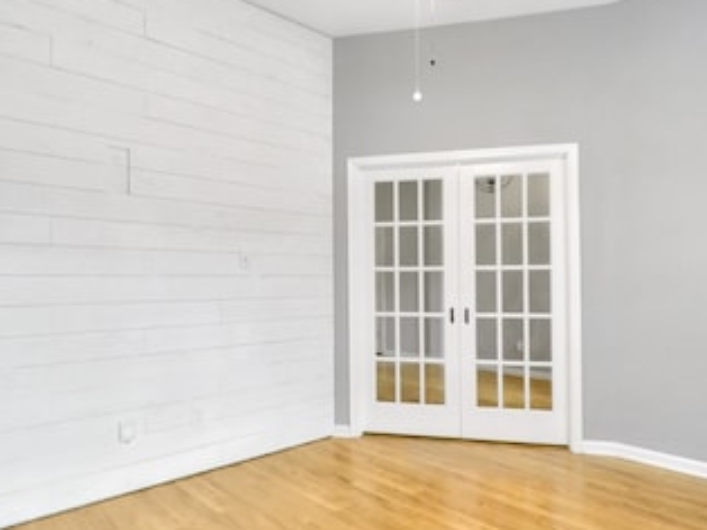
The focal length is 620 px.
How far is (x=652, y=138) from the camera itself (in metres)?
3.89

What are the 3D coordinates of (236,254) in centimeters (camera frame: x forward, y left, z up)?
(419, 76, 6)

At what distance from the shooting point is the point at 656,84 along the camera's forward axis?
12.7 feet

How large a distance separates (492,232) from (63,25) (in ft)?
9.64

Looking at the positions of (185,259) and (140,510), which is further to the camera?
(185,259)

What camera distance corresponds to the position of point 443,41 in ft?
14.8

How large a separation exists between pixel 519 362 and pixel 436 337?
2.10 feet

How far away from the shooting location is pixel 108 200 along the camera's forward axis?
354 centimetres

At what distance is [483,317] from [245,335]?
1698 mm

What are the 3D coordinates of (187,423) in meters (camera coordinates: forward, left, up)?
(3.86, 1.00, -0.97)

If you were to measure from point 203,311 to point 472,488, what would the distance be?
1.97 m

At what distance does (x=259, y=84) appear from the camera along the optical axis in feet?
14.2

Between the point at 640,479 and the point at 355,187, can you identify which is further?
the point at 355,187

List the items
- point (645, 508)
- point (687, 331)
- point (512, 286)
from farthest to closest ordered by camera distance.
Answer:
1. point (512, 286)
2. point (687, 331)
3. point (645, 508)

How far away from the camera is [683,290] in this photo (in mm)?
3737

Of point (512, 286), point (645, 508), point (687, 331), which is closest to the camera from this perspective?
point (645, 508)

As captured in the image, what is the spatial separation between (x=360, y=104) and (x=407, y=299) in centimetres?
153

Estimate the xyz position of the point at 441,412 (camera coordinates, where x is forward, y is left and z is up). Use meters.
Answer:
(4.57, -0.67, -1.10)

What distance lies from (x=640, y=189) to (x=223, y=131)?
2750mm

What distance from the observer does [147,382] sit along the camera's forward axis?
12.1ft

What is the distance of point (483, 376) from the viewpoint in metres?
4.49

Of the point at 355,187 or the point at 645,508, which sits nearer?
the point at 645,508

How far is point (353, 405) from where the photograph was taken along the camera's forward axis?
471 cm
